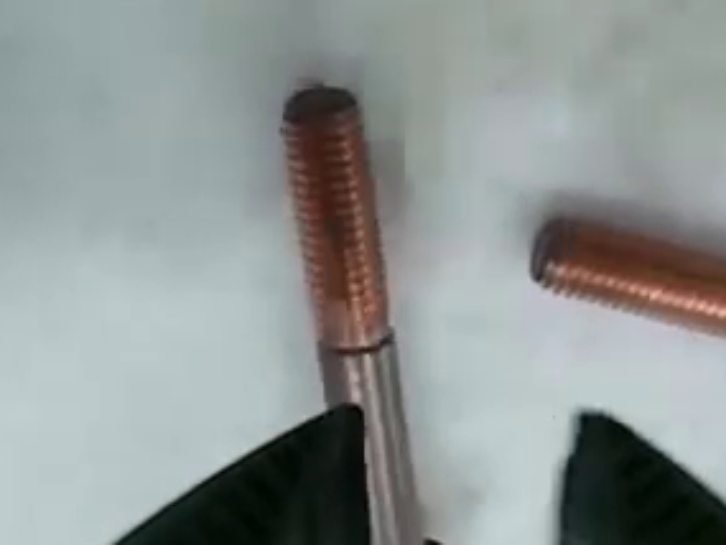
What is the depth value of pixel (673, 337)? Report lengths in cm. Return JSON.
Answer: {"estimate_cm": 15.5}
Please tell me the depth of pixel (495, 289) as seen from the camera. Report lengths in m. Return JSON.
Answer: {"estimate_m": 0.151}
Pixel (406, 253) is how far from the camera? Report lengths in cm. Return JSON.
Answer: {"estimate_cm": 14.8}
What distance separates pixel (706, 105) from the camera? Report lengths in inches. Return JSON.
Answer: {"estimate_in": 5.6}
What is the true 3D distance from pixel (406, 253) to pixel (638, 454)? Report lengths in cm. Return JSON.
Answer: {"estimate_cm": 4.0}
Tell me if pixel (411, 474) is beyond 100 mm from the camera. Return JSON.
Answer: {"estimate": true}
